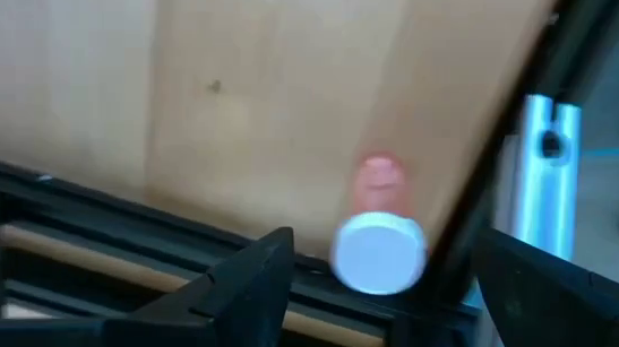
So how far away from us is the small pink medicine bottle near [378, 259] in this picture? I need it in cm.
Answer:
10.9 cm
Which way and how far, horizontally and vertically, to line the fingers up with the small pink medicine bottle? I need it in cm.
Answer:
left 0.0 cm; down 0.3 cm
